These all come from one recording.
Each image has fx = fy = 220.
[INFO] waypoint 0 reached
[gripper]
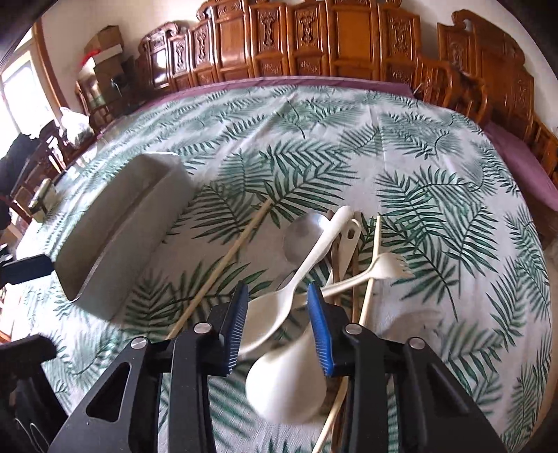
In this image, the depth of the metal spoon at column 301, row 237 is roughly 18.6 centimeters.
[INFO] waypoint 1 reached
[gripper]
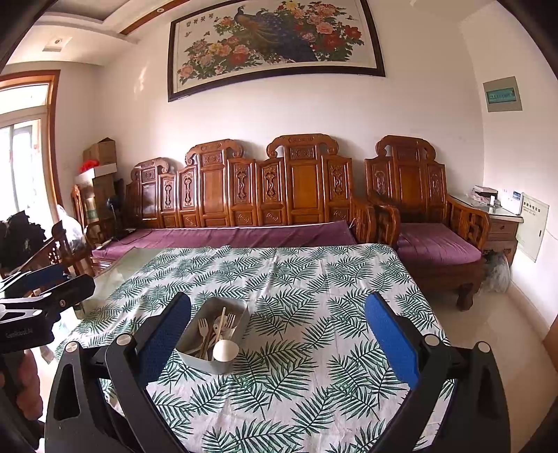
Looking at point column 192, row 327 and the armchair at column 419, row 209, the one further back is the armchair at column 419, row 209.
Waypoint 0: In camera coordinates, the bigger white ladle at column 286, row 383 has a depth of 10.7 centimeters.
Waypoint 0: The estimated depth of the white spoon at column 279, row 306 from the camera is 14.8 centimeters.
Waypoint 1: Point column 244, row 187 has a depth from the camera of 157.1 centimeters.
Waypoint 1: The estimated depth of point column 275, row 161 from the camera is 150.7 centimeters.
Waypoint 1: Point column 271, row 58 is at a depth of 123.2 centimeters.
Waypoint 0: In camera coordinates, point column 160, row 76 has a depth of 116.1 centimeters.
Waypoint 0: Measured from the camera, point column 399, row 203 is 20.3 centimeters away.
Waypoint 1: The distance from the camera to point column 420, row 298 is 52.6 centimeters.
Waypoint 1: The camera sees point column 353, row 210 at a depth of 140.0 centimeters.
